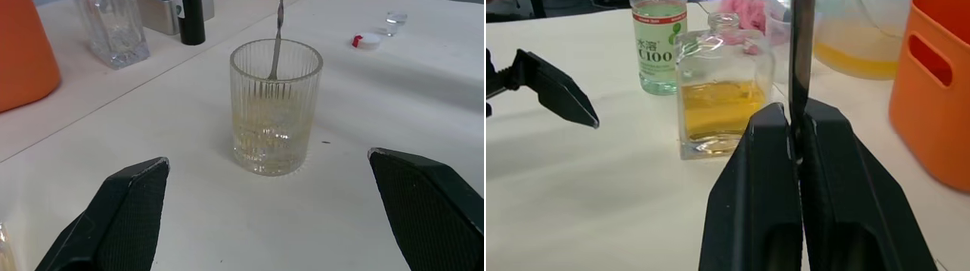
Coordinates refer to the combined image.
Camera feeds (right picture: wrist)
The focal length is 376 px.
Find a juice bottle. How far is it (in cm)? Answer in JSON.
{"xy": [660, 10], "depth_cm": 41.2}
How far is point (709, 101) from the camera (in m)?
0.357
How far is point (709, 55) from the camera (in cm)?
34.9
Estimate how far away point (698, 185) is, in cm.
34.8
